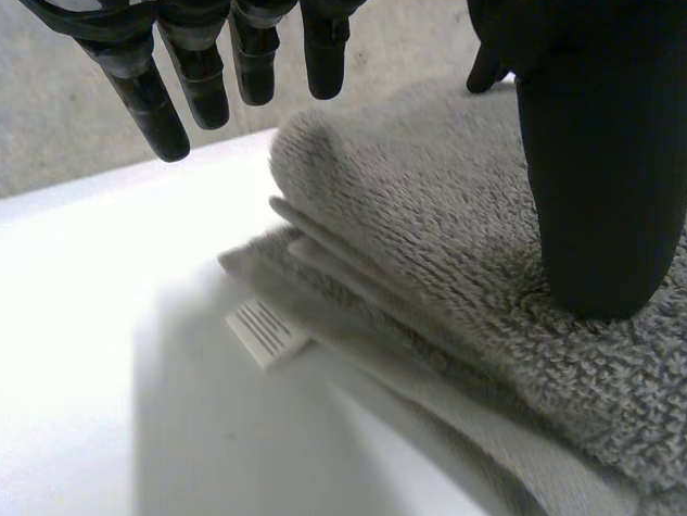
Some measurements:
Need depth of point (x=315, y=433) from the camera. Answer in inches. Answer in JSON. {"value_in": 10.3}
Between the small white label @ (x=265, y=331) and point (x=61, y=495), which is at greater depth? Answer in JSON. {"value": "small white label @ (x=265, y=331)"}
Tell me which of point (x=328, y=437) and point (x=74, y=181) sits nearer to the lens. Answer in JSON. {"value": "point (x=328, y=437)"}
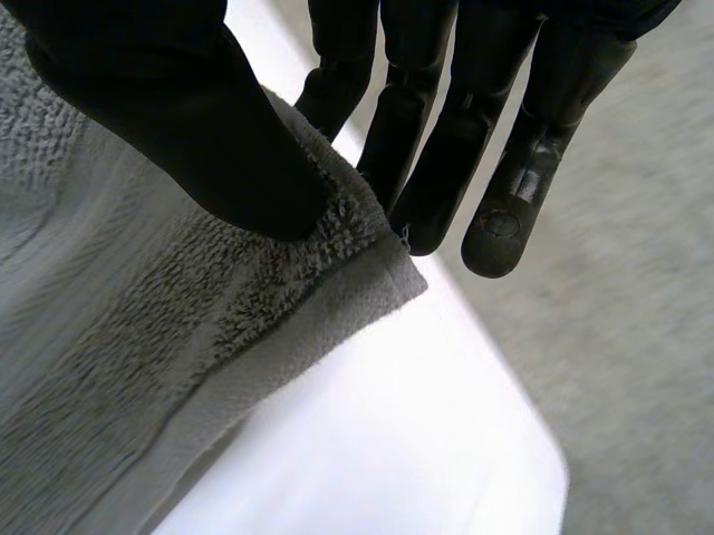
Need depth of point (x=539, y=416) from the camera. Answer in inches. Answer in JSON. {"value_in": 25.5}
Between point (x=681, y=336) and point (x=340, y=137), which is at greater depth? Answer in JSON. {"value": "point (x=340, y=137)"}
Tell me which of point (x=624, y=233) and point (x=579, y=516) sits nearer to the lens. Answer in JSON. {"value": "point (x=624, y=233)"}
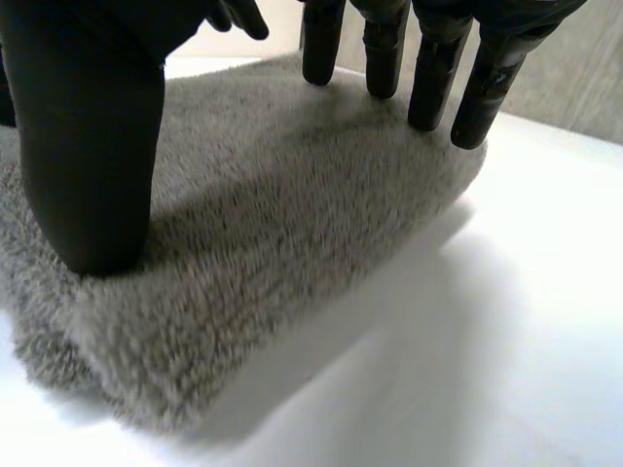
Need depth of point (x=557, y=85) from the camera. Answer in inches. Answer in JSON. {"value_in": 21.3}
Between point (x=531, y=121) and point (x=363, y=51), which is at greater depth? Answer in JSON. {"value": "point (x=363, y=51)"}
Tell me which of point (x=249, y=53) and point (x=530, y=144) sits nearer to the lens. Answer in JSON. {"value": "point (x=530, y=144)"}
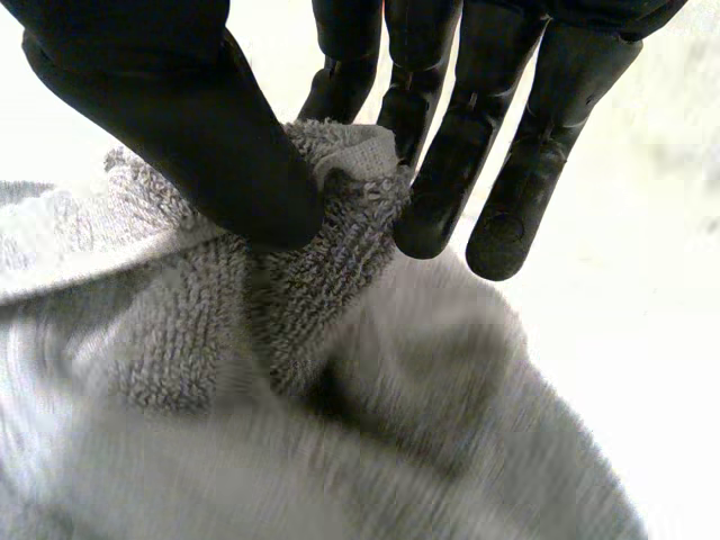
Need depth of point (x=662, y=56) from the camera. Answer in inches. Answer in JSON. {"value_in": 18.2}
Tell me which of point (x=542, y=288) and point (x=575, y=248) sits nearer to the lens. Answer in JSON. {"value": "point (x=542, y=288)"}
